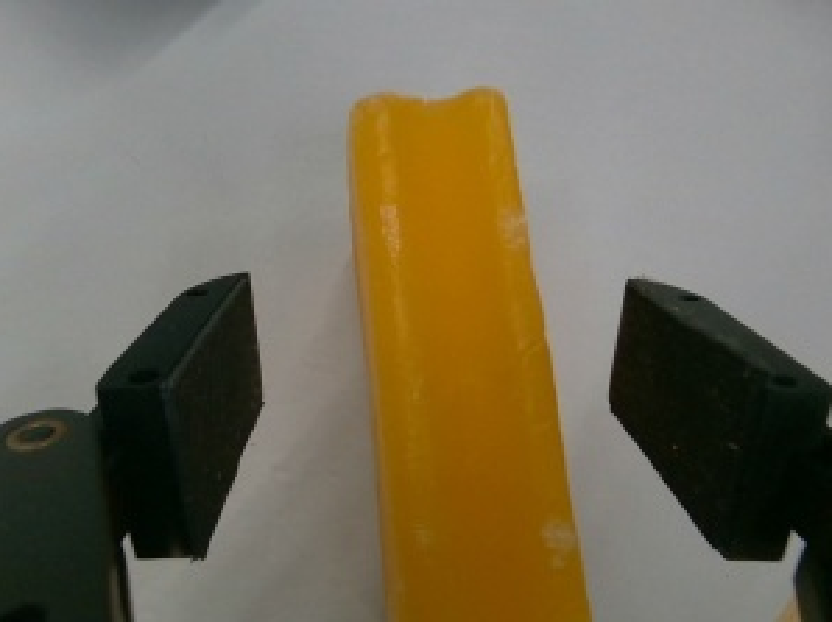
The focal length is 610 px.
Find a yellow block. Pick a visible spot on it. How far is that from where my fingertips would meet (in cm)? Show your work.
Where the fingertips would meet: at (423, 308), depth ≈ 10.8 cm
Yellow block: at (462, 363), depth ≈ 10.1 cm
Ahead = object depth - fingertip depth = 10.1 - 10.8 = -0.7 cm
Right of the fingertips ≈ 0.6 cm
Down from the fingertips ≈ 0.9 cm
Distance = √(ahead² + right² + down²) = √((-0.7)² + 0.6² + 0.9²) = 1.3 cm
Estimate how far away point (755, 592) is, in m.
0.159
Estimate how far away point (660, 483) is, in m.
0.164
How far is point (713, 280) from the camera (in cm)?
18.1
